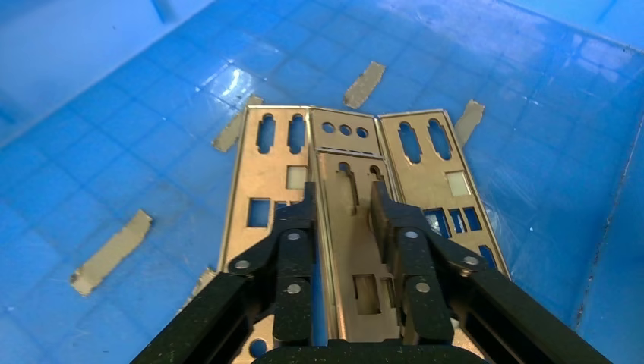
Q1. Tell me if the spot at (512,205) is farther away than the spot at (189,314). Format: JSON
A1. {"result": true}

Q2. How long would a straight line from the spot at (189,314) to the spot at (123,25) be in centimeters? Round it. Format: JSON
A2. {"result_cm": 22}

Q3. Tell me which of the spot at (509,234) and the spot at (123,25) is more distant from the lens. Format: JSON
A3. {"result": "spot at (123,25)"}

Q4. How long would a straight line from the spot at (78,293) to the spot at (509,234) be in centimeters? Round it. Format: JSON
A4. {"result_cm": 22}

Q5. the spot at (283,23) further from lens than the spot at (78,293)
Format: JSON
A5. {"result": true}

